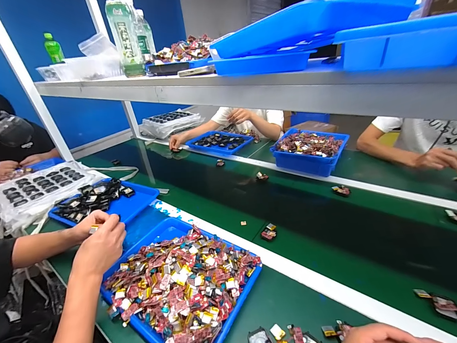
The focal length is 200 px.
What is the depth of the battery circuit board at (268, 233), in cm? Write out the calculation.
Endpoints: (270, 223), (270, 241)
Real size ~ 5.1 cm
Size in pixels = 241 - 223 = 18 px
Distance = focal length * real size / size in pixels = 200 * 5.1 / 18 = 56.7 cm
